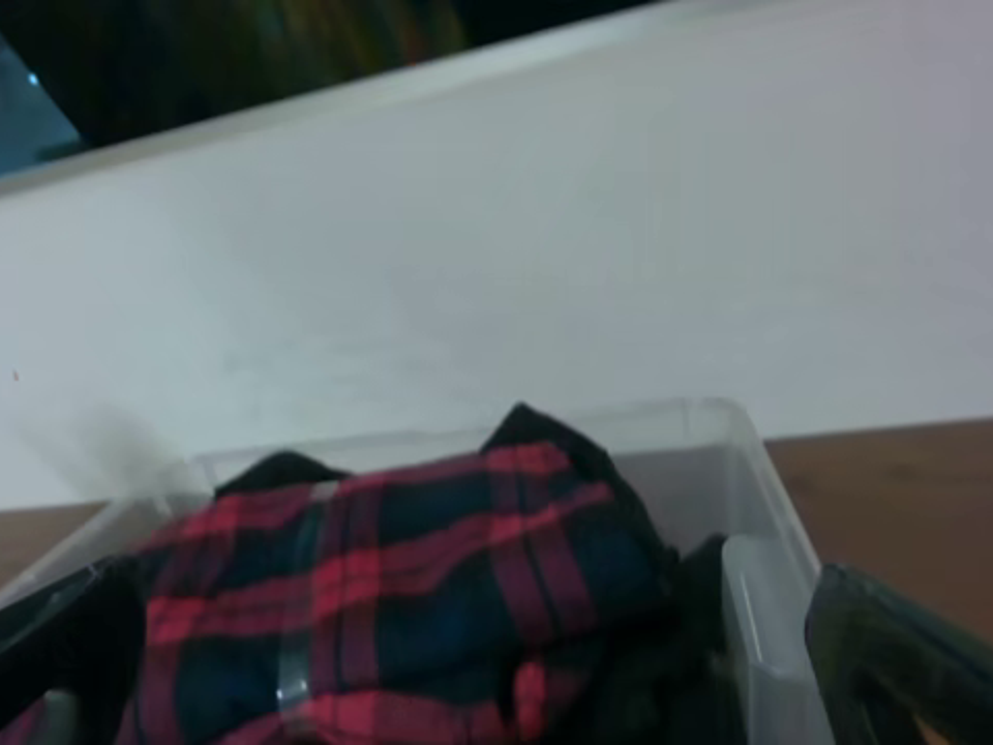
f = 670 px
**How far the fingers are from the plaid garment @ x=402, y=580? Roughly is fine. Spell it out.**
one hundred eighty-one millimetres

